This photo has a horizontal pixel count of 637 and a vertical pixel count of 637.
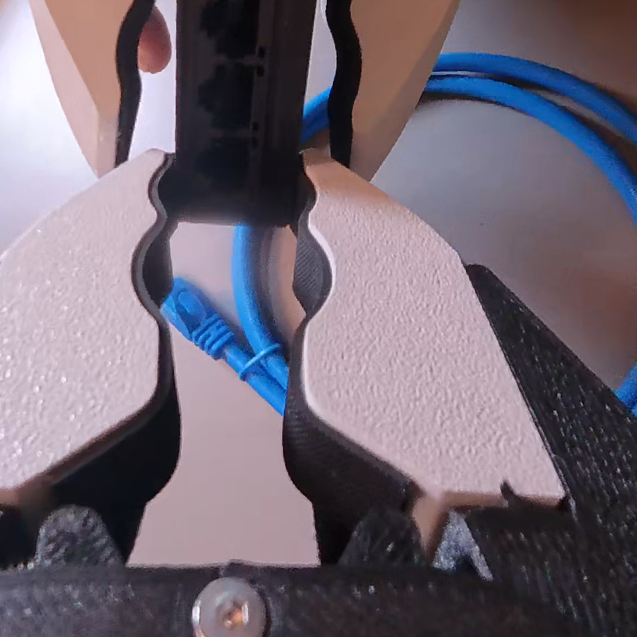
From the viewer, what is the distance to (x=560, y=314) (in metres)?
0.179

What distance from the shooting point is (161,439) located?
0.076 metres

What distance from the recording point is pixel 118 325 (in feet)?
0.267

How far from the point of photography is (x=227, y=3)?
0.094m

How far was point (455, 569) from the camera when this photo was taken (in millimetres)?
71

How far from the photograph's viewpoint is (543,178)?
183 millimetres

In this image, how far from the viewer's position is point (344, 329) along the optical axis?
86 millimetres

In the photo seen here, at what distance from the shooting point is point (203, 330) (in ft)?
0.652

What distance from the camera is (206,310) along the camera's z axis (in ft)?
0.672
